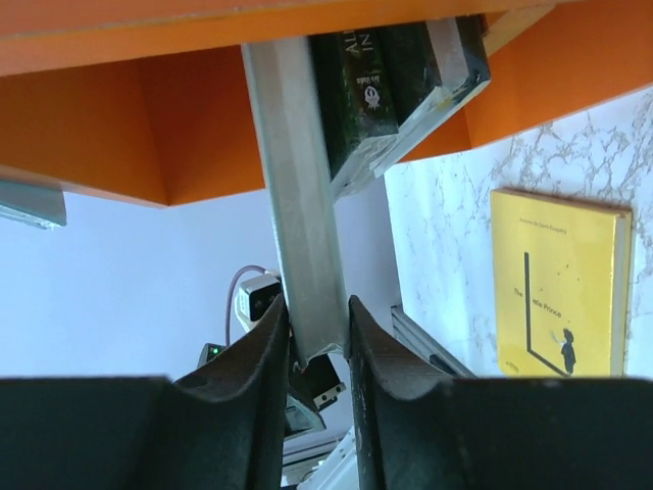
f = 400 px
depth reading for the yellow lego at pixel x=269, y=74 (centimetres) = Not in this picture
